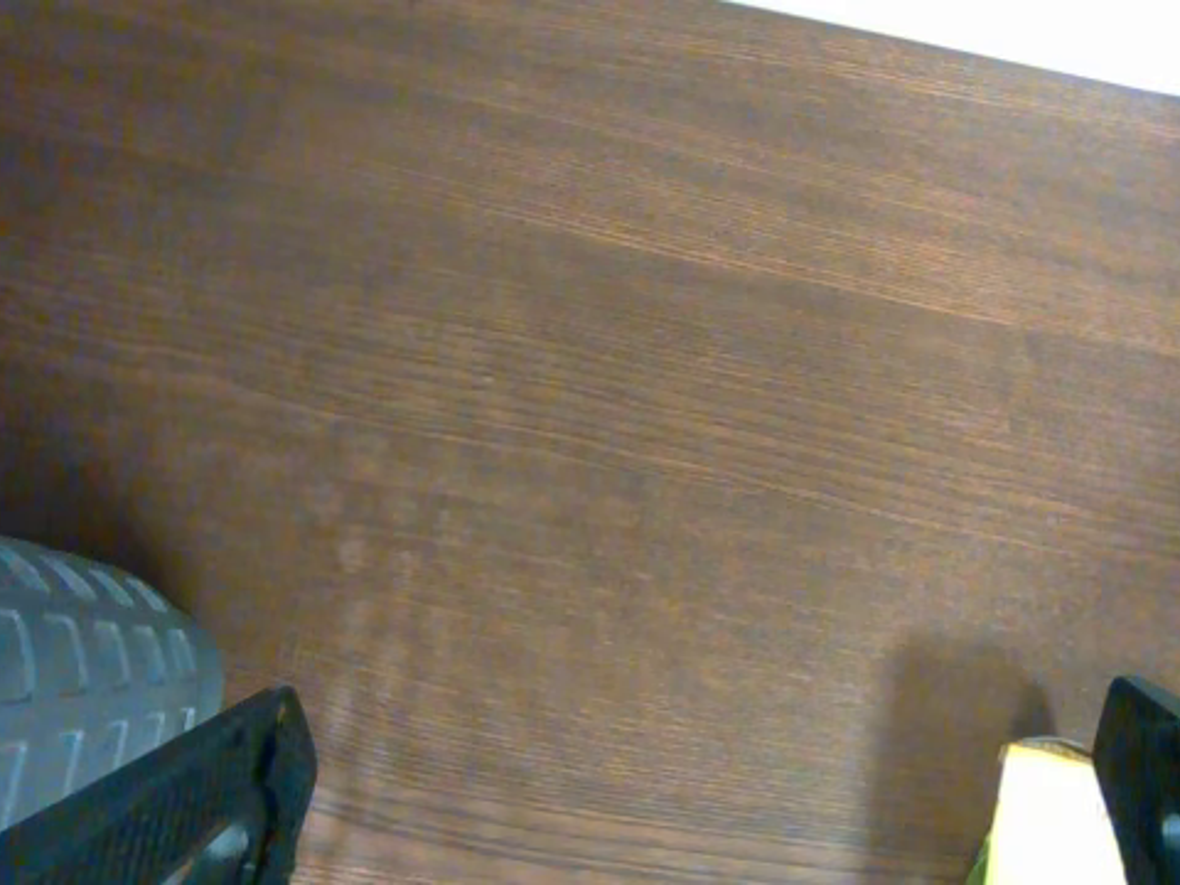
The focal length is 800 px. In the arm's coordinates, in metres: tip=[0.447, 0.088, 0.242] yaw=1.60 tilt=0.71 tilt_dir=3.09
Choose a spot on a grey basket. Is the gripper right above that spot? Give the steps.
Grey basket: at (72, 667)
Spot straight below the gripper: (664, 668)
Gap right in the image ≈ -0.171 m
Gap up in the image ≈ 0.001 m
Image right, in the arm's axes = (cos(yaw), sin(yaw)) = (cos(1.60), sin(1.60)) = (-0.029, 1.000)
Image up, in the arm's axes = (-sin(yaw), cos(yaw)) = (-1.000, -0.029)
Move = gap right · image right + gap up · image up = -0.171 · (-0.029, 1.000) + 0.001 · (-1.000, -0.029) = (0.004, -0.171) m
Goal = tip + move = (0.447, 0.088) + (0.004, -0.171) = (0.451, -0.083) m
Length of the move = √(0.004² + (-0.171)²) = 0.171 m
Lined up (within 0.02 m)? 0.171 ≥ 0.02, so no
